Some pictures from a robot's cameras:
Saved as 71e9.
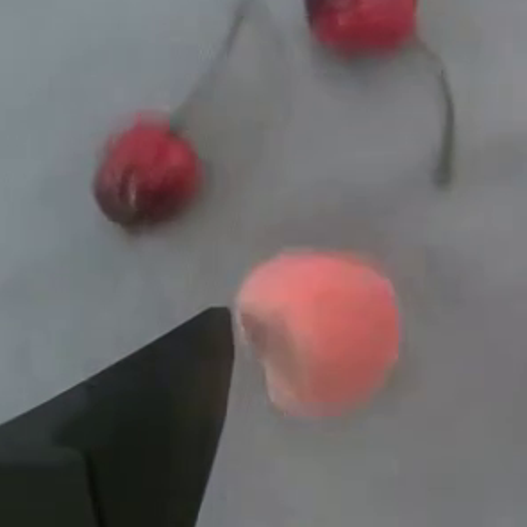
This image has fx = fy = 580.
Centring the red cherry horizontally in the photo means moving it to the right.
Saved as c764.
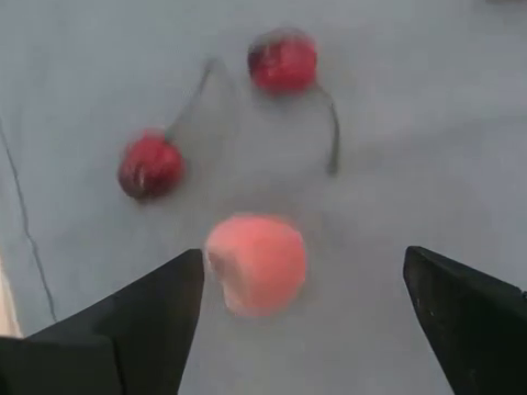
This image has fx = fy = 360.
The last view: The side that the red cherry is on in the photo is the left.
